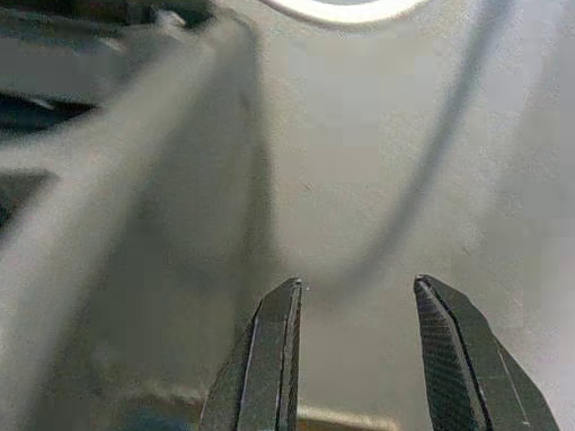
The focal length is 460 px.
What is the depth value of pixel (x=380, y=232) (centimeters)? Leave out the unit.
65.1
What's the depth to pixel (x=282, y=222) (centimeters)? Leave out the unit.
64.5
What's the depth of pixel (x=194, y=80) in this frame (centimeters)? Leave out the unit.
31.8
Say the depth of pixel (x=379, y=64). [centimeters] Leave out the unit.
54.3
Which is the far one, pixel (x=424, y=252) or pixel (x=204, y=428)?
pixel (x=424, y=252)
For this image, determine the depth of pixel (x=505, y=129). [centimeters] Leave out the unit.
55.8
